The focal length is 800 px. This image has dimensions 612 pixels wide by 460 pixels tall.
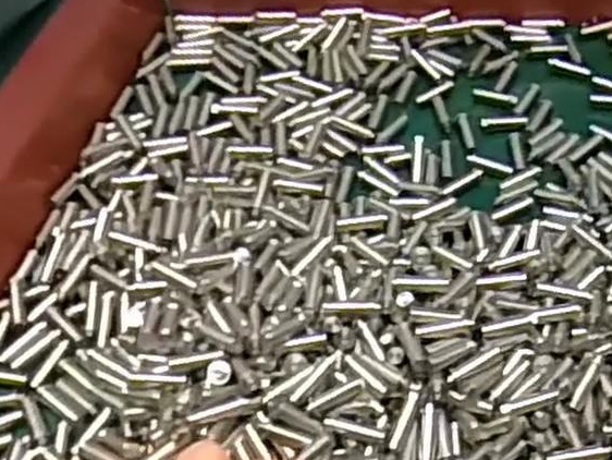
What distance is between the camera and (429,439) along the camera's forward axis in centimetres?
26.1

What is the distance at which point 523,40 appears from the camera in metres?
0.399

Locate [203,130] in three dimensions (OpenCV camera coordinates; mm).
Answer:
(-45, -44, 380)

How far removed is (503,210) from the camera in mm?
335

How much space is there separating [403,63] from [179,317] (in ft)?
0.579

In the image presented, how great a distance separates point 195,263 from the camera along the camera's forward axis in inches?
12.42

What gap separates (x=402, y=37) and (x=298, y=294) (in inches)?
6.53

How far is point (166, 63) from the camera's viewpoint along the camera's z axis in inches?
16.26

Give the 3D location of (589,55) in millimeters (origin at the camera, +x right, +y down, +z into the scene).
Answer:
(139, -86, 391)

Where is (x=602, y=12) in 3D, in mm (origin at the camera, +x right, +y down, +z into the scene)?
(150, -109, 402)

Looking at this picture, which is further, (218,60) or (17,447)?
(218,60)

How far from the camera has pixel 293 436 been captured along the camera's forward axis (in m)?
0.264

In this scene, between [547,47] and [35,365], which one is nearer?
[35,365]

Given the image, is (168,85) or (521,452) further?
(168,85)

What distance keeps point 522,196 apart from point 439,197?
1.40 inches

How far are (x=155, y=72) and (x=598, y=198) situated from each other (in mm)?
219

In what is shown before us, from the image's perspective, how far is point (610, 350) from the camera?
276 millimetres

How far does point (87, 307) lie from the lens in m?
0.324

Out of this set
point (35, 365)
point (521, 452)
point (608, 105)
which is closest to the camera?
point (521, 452)

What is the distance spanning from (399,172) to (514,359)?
0.363 ft

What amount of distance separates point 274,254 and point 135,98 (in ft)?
0.409

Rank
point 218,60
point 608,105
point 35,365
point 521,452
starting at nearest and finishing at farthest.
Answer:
point 521,452
point 35,365
point 608,105
point 218,60

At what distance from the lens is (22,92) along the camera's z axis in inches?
14.27
